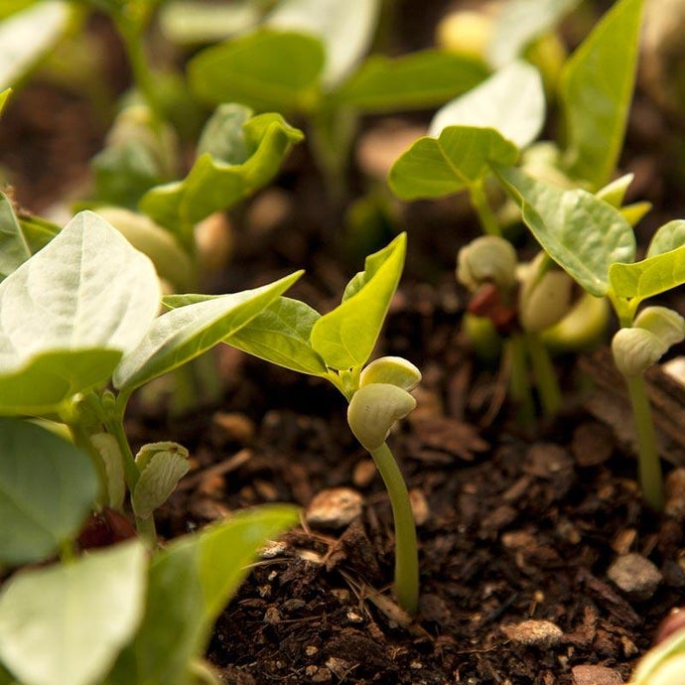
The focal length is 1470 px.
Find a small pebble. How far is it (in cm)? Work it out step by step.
Location: (534, 633)
Edge pixels: (502, 630), (563, 635)
Apparent span = sqrt((563 - 502)**2 + (635 - 630)**2) = 61 px
Actual span ~ 1.3 cm
Distance = focal length * actual span / apparent span = 1470 * 1.3 / 61 = 31.3 cm
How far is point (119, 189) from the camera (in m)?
0.40
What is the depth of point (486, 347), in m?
0.39
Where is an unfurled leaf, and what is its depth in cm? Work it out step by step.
Location: (194, 333)
Edge pixels: (114, 378), (301, 271)
Apparent span = sqrt((301 - 114)**2 + (378 - 271)**2) = 215 px
Actual span ~ 4.0 cm
Distance = focal length * actual span / apparent span = 1470 * 4.0 / 215 = 27.3 cm
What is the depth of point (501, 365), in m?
0.39
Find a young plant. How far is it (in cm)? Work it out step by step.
Location: (351, 377)
Edge pixels: (298, 300), (417, 610)
Apparent span = sqrt((417 - 298)**2 + (610 - 300)**2) = 332 px
Actual span ~ 6.4 cm
Distance = focal length * actual span / apparent span = 1470 * 6.4 / 332 = 28.3 cm
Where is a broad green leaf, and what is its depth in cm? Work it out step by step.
Location: (194, 595)
Edge pixels: (126, 684), (273, 505)
Apparent span = sqrt((273 - 126)**2 + (684 - 505)**2) = 232 px
Actual span ~ 3.9 cm
Distance = focal length * actual span / apparent span = 1470 * 3.9 / 232 = 24.7 cm
